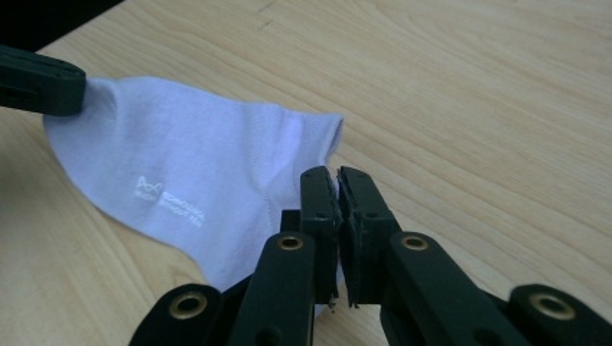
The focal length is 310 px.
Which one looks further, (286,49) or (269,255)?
(286,49)

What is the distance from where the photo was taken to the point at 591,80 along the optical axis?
17.6 cm

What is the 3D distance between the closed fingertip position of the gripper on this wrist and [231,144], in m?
0.072

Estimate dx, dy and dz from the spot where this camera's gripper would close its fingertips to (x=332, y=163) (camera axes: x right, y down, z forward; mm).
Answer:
(6, -11, 59)

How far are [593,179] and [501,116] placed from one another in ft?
0.166

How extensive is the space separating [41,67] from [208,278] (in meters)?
0.134

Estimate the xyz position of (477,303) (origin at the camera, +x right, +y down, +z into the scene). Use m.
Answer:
(0.029, 0.022, 0.052)

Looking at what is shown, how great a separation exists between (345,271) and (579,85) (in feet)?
0.605

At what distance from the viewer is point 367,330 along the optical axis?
12.4 cm

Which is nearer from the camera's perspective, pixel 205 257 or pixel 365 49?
pixel 205 257

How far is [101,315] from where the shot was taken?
0.144 metres

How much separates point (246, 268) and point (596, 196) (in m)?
0.157

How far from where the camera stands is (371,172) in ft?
0.538

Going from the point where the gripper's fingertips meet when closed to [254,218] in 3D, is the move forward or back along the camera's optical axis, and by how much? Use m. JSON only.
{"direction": "forward", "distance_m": 0.020}

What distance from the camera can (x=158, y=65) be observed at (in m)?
0.247

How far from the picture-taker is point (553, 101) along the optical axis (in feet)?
0.562

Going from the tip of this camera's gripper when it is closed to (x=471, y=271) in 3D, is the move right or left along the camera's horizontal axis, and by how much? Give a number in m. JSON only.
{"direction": "right", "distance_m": 0.061}

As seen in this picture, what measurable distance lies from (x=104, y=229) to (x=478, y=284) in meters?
0.186

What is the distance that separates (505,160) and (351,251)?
119mm

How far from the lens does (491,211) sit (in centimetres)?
14.3

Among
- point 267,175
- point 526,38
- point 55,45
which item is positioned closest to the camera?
point 267,175

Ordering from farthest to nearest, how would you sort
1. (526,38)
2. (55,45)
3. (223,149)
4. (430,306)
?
1. (55,45)
2. (526,38)
3. (223,149)
4. (430,306)

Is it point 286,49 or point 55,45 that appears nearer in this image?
point 286,49

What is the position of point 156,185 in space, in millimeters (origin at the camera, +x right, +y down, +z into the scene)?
(-77, 7, 163)

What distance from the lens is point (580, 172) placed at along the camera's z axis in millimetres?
147

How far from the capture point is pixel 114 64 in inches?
10.14

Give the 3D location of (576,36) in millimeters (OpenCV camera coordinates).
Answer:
(170, -85, 195)
